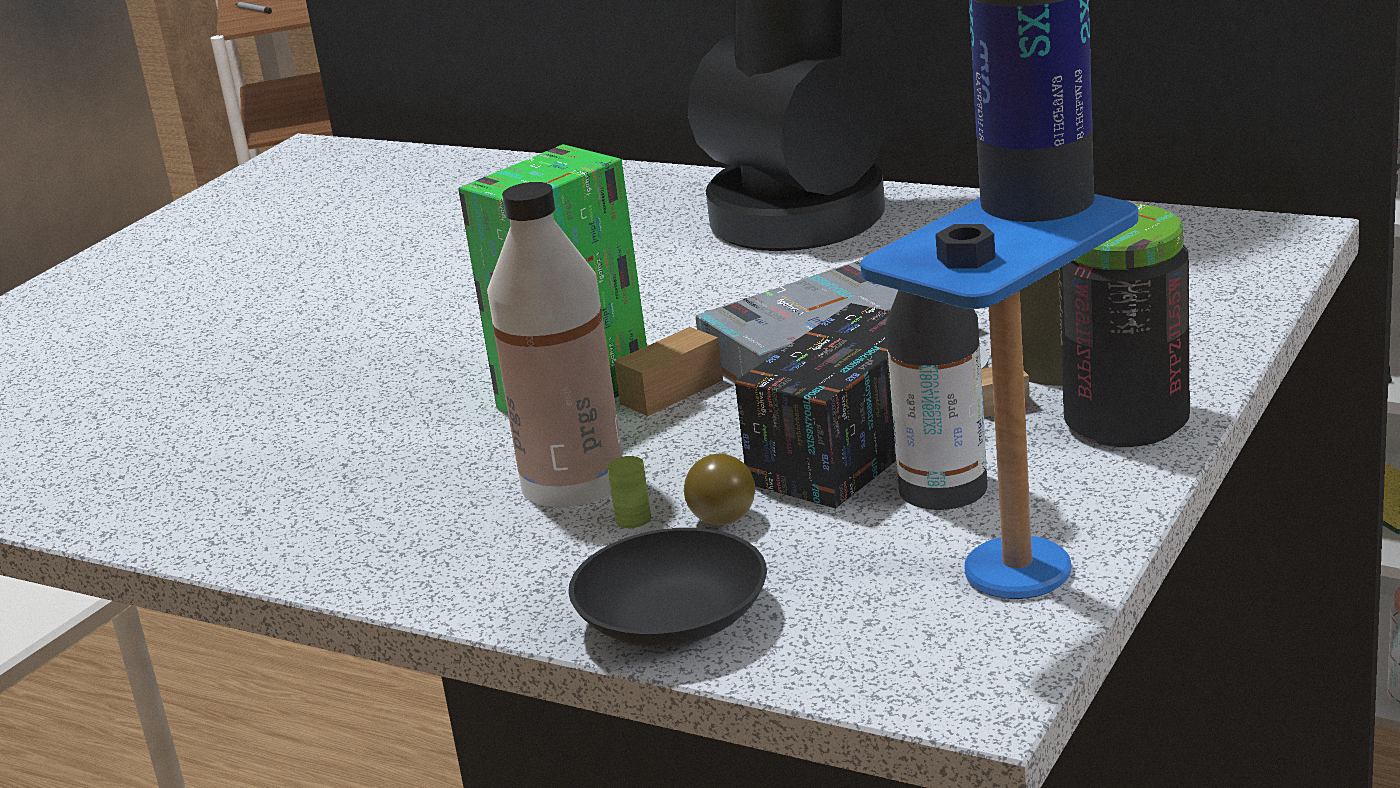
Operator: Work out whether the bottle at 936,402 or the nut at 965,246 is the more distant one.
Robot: bottle
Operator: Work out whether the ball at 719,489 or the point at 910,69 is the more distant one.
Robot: point at 910,69
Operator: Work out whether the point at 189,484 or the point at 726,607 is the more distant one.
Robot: point at 189,484
